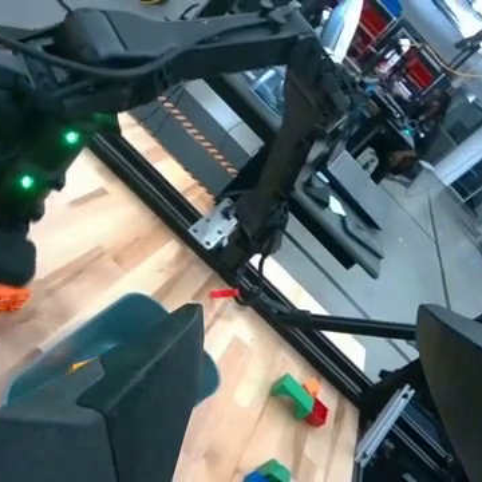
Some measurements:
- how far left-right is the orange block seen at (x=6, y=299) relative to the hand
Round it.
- Lining my fingers up with the orange block seen at (x=6, y=299) takes a sideways move of 28 cm left.
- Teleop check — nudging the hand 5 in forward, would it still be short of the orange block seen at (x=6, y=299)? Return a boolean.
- True
